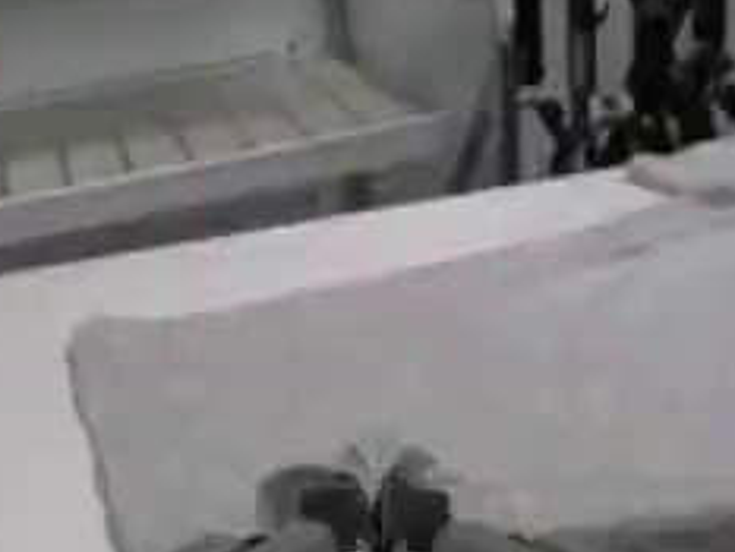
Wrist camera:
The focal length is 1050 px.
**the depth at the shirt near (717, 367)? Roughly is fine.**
Around 44 cm

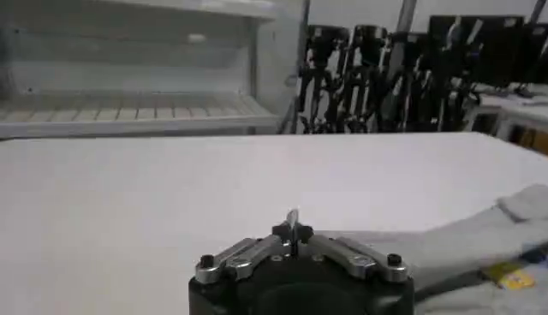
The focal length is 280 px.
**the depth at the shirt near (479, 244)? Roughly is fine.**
Around 31 cm

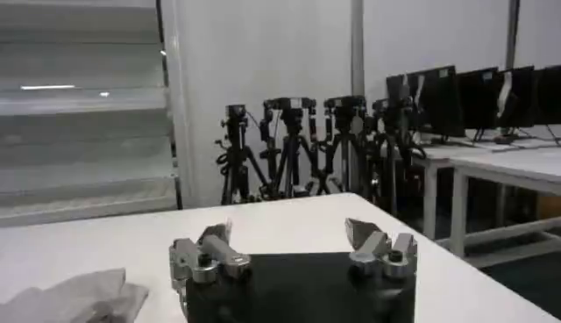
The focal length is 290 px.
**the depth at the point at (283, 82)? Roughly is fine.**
Around 175 cm

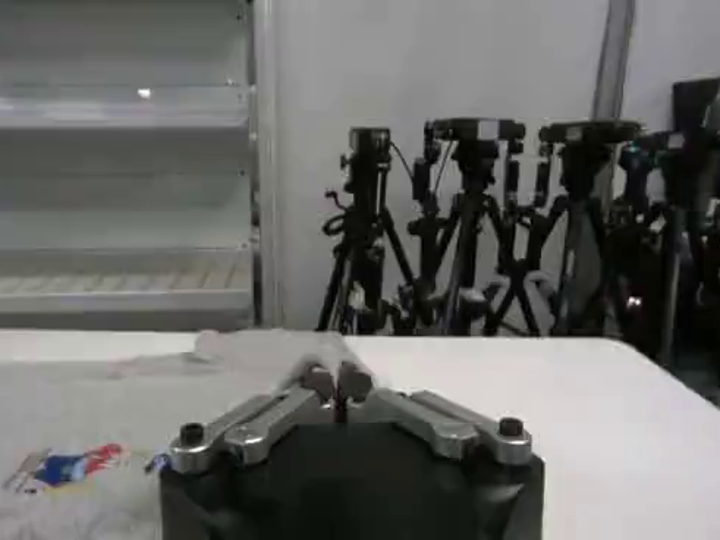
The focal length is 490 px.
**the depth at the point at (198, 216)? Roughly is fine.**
Around 131 cm

